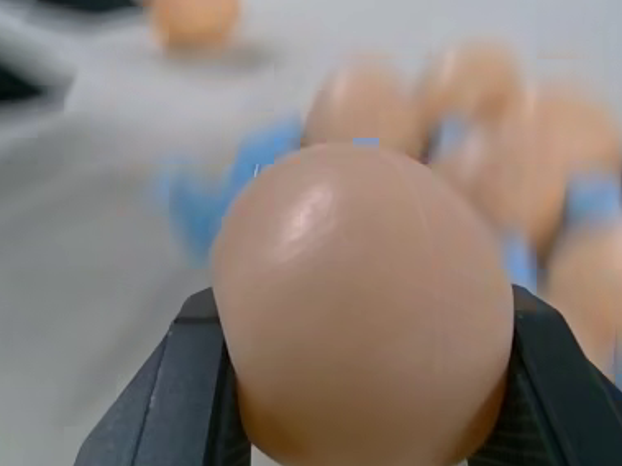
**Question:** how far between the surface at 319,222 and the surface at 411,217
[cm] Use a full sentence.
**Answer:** The surface at 319,222 and the surface at 411,217 sit about 1.0cm from each other.

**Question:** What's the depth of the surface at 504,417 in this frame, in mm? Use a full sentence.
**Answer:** The distance between the lens and the surface at 504,417 is 72mm.

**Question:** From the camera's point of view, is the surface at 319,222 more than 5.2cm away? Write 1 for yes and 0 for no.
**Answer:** 1

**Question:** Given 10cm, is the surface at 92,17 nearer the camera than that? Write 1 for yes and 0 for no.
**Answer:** 0

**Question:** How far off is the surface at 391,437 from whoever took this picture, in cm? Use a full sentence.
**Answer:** The distance between the lens and the surface at 391,437 is 6.7cm.

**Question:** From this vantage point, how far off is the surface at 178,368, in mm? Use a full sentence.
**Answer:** In camera coordinates, the surface at 178,368 has a depth of 70mm.

